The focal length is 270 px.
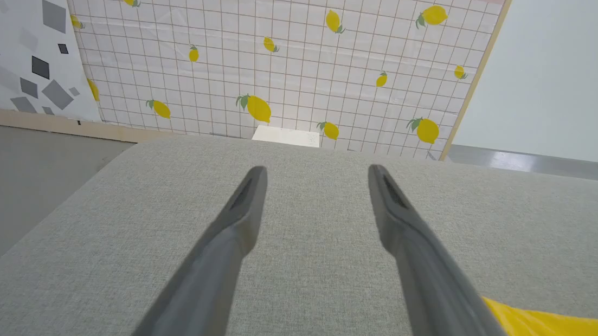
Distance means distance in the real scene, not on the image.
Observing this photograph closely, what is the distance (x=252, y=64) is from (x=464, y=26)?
2.099 ft

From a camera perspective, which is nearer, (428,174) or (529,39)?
(428,174)

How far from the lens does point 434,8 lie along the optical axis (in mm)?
700

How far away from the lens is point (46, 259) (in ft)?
0.741

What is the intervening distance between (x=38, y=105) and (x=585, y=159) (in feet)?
7.546

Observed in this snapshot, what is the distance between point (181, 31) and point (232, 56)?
160 millimetres

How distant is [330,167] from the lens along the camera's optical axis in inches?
14.53

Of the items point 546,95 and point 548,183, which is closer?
point 548,183

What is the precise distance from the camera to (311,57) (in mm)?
795

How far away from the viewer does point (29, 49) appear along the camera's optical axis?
0.818m

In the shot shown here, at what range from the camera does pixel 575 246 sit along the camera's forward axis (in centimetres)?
27.6

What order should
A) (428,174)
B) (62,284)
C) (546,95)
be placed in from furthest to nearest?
(546,95)
(428,174)
(62,284)

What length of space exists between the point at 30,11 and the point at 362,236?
3.747 feet

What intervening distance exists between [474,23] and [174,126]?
1028 mm

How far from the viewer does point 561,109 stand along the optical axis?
3.293 ft

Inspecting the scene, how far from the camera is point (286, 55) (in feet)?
2.611

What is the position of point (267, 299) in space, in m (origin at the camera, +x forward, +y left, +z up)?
(0.205, 0.024, -0.100)

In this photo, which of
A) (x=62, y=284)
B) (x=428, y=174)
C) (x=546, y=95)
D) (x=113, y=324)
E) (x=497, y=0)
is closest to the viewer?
(x=113, y=324)

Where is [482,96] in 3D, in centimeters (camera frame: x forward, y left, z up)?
(99.7, -72.6, 28.4)

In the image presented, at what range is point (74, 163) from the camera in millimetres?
891

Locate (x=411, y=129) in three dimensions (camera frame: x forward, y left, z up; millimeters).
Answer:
(910, -396, 135)
